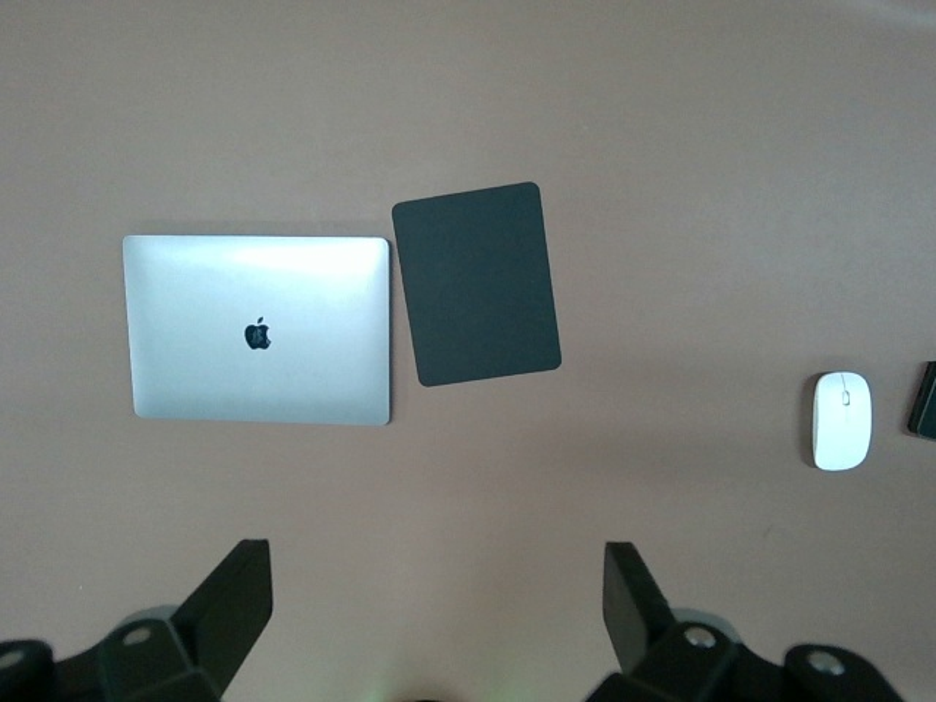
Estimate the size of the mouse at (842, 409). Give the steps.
Real span ≈ 11.1 cm
Edges: (842, 372), (842, 470)
Span in the image = 470 - 372 = 98 px
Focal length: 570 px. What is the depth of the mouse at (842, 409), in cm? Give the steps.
Distance from the camera = focal length · real span / span in the image = 570 · 11.1 / 98 = 64.6 cm
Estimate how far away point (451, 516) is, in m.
0.672
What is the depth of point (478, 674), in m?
0.700
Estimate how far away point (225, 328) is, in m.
0.638
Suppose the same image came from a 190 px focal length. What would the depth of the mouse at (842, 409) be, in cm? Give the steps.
Distance from the camera = focal length · real span / span in the image = 190 · 11.1 / 98 = 21.5 cm
